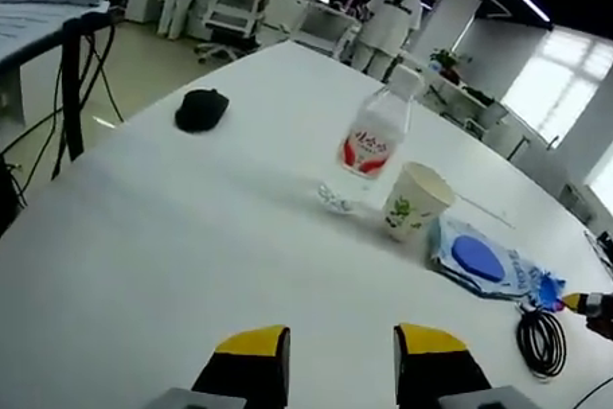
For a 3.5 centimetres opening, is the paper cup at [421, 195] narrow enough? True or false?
false
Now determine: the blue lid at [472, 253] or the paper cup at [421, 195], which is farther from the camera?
the blue lid
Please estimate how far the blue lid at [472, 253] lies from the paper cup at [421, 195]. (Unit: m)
0.156 metres
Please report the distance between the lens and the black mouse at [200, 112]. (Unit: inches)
12.5 inches
